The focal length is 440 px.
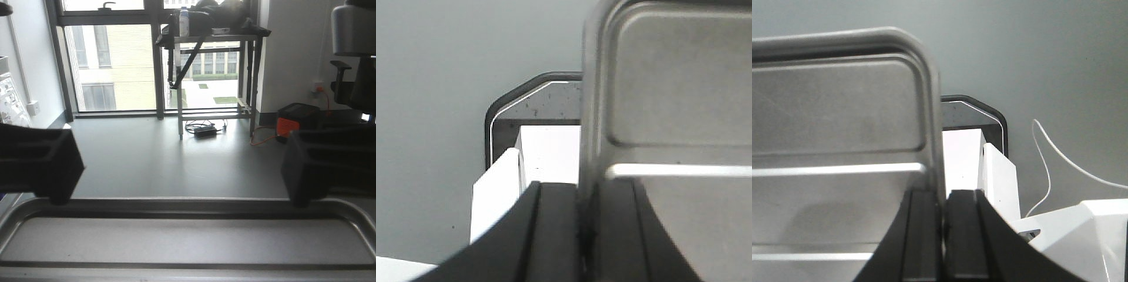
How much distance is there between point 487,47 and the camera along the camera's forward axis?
87.9 cm

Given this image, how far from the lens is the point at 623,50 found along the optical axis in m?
0.11

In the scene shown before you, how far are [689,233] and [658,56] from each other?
2.12 inches

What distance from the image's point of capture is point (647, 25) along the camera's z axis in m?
0.11

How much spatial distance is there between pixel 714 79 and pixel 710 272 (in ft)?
0.22

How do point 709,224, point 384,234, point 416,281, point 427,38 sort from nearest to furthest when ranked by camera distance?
point 416,281
point 709,224
point 427,38
point 384,234

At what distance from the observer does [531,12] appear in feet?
3.04

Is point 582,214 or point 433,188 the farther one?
point 433,188

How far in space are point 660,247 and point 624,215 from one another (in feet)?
0.04

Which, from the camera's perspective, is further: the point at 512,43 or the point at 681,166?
the point at 512,43

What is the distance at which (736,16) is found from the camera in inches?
4.22

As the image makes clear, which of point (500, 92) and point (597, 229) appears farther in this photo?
point (500, 92)

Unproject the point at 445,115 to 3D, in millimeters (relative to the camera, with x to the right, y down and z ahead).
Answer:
(-248, -54, 922)

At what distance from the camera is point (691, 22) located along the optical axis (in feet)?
0.35

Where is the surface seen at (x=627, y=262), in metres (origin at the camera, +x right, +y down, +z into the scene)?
(0.012, 0.023, 0.085)

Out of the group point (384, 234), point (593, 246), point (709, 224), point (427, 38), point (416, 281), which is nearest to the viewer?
point (416, 281)

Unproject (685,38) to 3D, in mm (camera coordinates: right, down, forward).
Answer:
(31, -26, 109)

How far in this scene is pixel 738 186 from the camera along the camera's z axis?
0.12 m

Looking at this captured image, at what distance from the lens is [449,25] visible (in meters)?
0.85

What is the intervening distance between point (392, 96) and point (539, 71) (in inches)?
12.25

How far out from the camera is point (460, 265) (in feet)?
0.26
